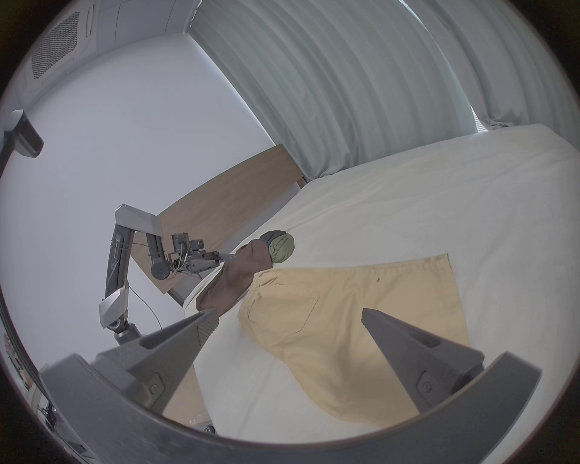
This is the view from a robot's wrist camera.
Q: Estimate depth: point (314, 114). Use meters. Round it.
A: Roughly 1.04 meters.
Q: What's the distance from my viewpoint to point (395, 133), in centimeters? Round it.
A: Roughly 81 centimeters.
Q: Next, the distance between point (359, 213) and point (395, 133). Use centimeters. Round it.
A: Roughly 80 centimeters.
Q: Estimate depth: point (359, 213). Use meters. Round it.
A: Roughly 0.52 meters.
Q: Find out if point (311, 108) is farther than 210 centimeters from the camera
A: Nope.
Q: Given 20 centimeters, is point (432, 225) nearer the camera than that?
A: Nope.
